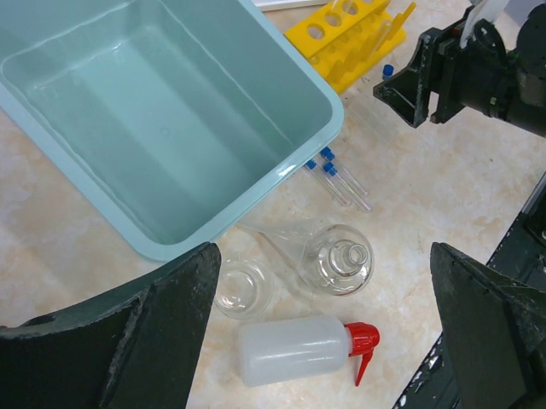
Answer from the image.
- TCP to the teal bin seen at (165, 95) along tool axis: 29.6 cm
